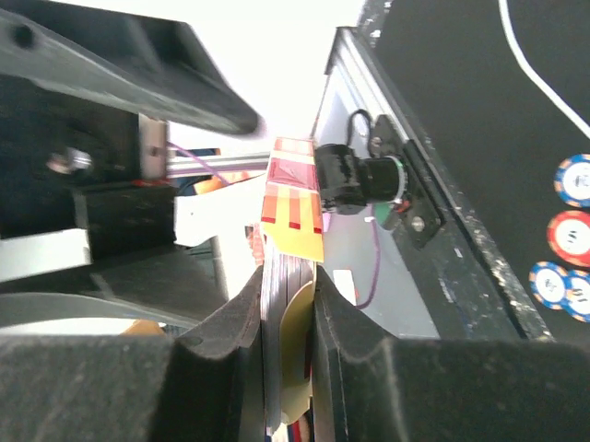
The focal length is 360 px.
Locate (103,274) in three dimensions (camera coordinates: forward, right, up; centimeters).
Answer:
(18.2, -9.7, -2.5)

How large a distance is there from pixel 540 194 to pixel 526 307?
0.351 ft

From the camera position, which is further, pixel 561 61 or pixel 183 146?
pixel 183 146

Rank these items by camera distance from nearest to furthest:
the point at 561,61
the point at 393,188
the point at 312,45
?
1. the point at 561,61
2. the point at 393,188
3. the point at 312,45

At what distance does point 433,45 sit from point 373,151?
0.181 meters

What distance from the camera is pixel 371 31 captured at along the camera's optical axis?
53.6cm

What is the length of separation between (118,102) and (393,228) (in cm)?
47.3

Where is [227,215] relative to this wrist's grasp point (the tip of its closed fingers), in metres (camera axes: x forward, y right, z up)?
(0.334, -0.089, 0.031)

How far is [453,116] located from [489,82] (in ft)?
0.189

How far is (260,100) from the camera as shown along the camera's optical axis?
2.374 ft

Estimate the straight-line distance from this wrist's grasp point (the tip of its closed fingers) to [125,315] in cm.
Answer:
8.7

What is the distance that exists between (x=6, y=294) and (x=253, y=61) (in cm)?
58.3

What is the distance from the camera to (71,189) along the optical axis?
180 millimetres

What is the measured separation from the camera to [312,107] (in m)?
0.776

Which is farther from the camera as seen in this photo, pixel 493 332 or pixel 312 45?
pixel 312 45

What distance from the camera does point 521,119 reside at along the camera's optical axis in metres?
0.315

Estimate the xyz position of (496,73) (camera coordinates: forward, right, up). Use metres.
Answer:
(0.335, 0.188, 0.142)

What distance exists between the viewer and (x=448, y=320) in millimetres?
444

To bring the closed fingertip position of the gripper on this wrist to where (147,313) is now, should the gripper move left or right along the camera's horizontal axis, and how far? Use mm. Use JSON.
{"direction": "left", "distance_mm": 68}

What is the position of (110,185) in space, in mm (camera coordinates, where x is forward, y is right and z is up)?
(187, -96, 20)

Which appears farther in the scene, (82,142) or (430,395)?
(82,142)

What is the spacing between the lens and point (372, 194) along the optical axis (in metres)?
0.474

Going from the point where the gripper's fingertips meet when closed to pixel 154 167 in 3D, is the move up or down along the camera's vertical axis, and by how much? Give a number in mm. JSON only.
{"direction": "up", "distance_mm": 51}

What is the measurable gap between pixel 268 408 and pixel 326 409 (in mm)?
39

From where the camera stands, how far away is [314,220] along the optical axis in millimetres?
121

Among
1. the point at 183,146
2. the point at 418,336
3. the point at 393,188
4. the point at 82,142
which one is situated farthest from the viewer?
the point at 183,146

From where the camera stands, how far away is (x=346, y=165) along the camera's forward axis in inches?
17.43
